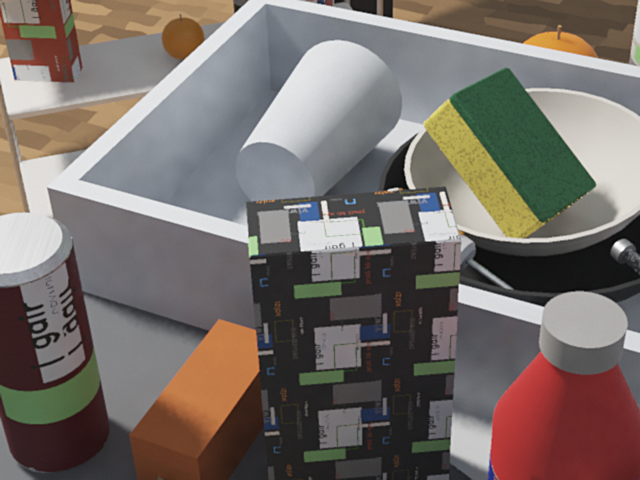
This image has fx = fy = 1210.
(1) What's the camera depth reading for pixel (382, 420)? Tell me briefly.
Solution: Approximately 558 mm.
(2) The sponge @ (509, 154) vs the block @ (204, 411), which is nearer the lens? Tell me briefly.
Solution: The block is in front.
(3) Pick the nearer of pixel (507, 172) and pixel (21, 401). Tell me briefly.
Solution: That's pixel (21, 401).
(4) Check which of the can @ (46, 350) and pixel (340, 85) is farther from the camera. Tell me briefly.
Solution: Pixel (340, 85) is the farther one.
(5) Camera-to-cup @ (320, 123) range? Tell me briefly.
Solution: Its depth is about 748 mm.
(6) Where along the depth axis is pixel (518, 234), counting from the camera? Tell me briefly.
Solution: Maybe 696 mm.
(7) Pick the nearer of pixel (426, 429) and pixel (604, 393). Tell me briefly.
Solution: Should be pixel (604, 393).
